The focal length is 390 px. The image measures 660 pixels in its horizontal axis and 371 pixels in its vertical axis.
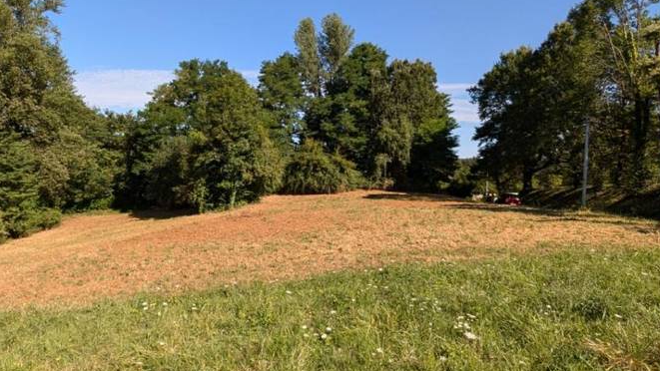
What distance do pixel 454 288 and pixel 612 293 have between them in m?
1.66

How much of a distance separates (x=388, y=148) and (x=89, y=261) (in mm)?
28021

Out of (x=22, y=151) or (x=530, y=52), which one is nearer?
(x=22, y=151)

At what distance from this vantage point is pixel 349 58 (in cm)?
4324

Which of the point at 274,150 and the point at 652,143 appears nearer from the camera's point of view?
the point at 652,143

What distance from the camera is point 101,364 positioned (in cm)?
385

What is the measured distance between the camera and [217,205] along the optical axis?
26724 mm

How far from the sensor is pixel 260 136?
2705 cm

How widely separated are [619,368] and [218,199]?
2593 centimetres

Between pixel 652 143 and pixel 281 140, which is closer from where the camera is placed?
pixel 652 143

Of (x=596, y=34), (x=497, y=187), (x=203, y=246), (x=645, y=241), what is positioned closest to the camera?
(x=645, y=241)

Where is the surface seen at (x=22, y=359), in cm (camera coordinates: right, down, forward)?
(-347, 194, 429)

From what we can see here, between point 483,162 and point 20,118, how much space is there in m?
35.9

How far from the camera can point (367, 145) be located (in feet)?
129

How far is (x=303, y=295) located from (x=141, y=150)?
32.3 meters

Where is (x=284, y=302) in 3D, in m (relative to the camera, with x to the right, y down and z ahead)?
(-0.67, 1.60, 5.46)

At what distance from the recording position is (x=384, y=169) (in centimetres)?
3807

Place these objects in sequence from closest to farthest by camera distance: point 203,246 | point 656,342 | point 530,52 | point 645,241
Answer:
1. point 656,342
2. point 645,241
3. point 203,246
4. point 530,52

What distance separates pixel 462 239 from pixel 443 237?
664 mm

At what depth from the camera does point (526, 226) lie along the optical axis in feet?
46.6

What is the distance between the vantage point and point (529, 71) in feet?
101

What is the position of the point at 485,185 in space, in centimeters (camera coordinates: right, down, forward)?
(1538, -11, 4047)

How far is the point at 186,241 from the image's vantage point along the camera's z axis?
15927 millimetres
